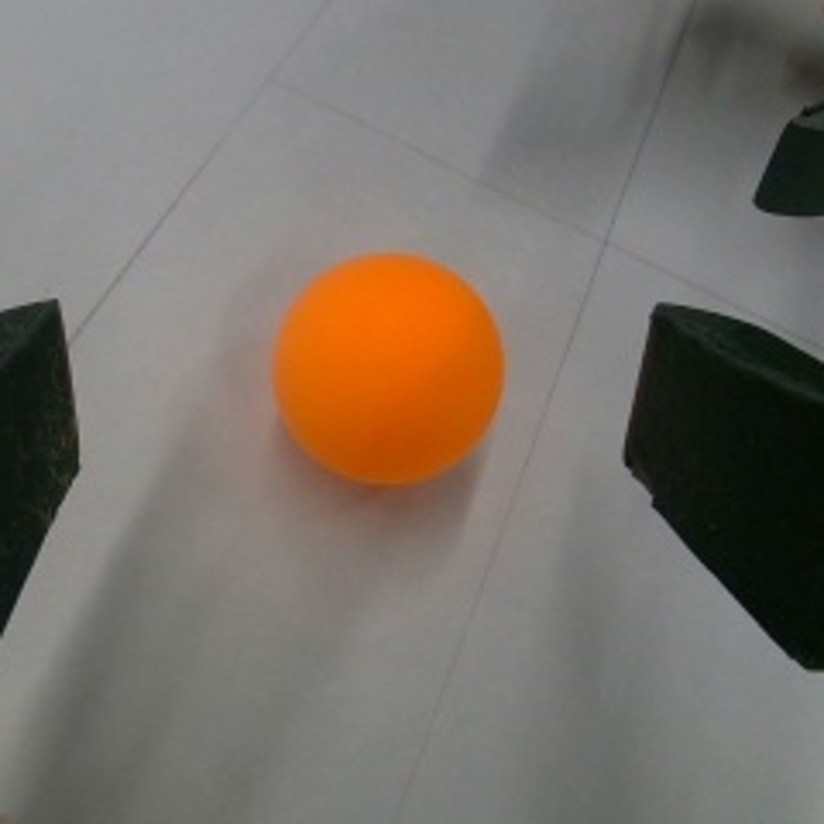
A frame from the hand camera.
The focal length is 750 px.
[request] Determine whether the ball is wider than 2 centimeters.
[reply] yes
